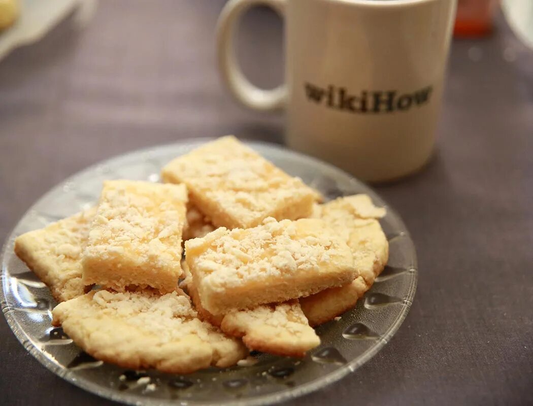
What's your best estimate of how long the crumb-topped cookie near (x=146, y=332) is?
approx. 0.078 m
Next, the distance between the crumb-topped cookie near (x=146, y=332) and the stack of cookies near (x=223, y=264).
approx. 0.041 m
Can you estimate how long the stack of cookies is?
approx. 0.143 m
how far away is the crumb-topped cookie near (x=146, y=332) from the camera in this shot
approx. 0.348 m
